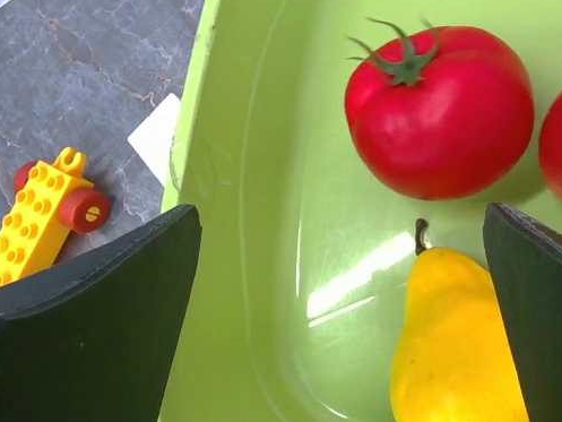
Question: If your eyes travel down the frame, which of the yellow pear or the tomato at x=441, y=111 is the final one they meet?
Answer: the yellow pear

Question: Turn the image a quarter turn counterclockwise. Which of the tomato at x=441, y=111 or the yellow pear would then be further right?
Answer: the yellow pear

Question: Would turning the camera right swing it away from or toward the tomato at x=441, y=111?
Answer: toward

